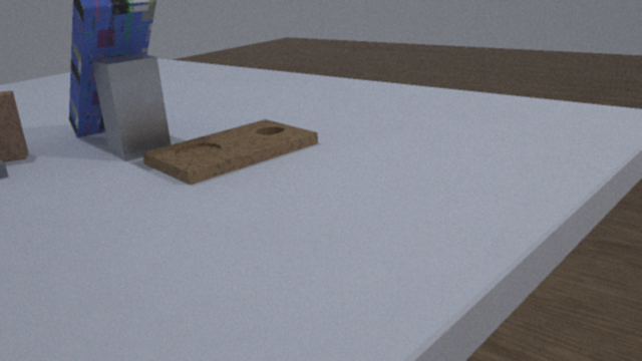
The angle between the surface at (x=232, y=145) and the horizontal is 0°.
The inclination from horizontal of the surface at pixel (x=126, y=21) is 49°.
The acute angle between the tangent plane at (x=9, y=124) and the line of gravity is 0°.
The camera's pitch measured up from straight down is 69°.
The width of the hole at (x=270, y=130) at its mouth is 2.5 centimeters.
